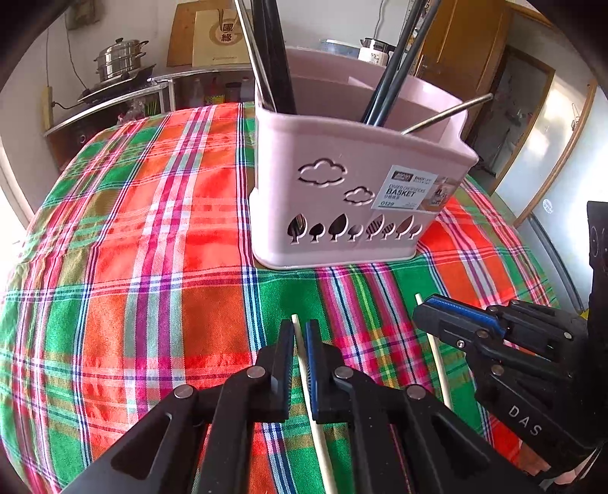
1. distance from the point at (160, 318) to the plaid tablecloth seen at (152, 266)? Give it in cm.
Roughly 4.2 centimeters.
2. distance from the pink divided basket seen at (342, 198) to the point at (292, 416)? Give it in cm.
Roughly 12.8 centimeters.
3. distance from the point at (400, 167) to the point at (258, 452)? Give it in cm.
Roughly 17.8 centimeters.
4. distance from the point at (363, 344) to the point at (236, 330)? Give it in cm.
Roughly 8.2 centimeters.
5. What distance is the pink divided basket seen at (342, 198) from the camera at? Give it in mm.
Roughly 129 millimeters.
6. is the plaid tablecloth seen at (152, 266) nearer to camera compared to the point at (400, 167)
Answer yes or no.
No.
